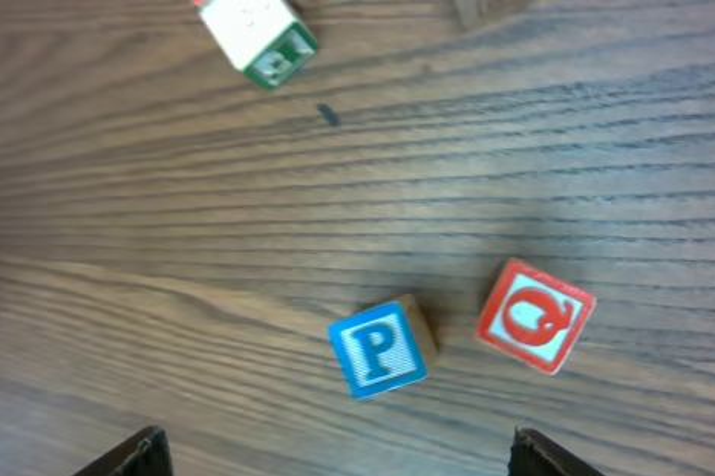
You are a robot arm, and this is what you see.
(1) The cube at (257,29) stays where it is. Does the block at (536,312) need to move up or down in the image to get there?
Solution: up
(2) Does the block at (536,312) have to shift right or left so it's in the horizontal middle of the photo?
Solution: left
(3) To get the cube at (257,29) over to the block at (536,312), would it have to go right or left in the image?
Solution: right
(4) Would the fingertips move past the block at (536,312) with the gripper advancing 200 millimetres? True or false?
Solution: true
